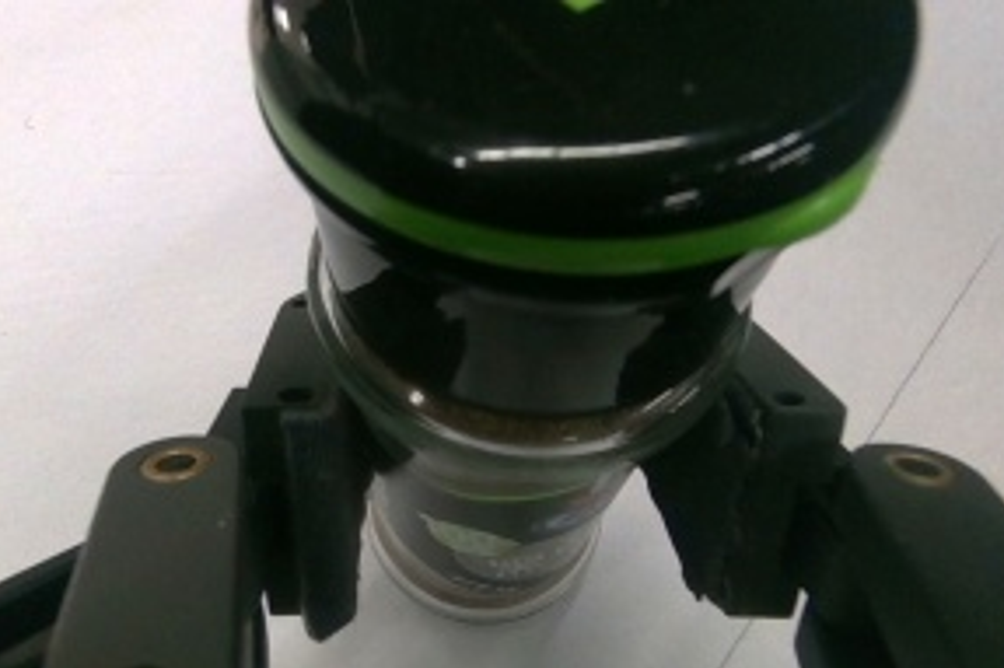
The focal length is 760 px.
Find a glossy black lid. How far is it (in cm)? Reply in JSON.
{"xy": [519, 127], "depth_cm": 3.6}
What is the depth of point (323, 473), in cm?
6.4
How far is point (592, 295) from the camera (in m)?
0.040
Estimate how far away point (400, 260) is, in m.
0.041
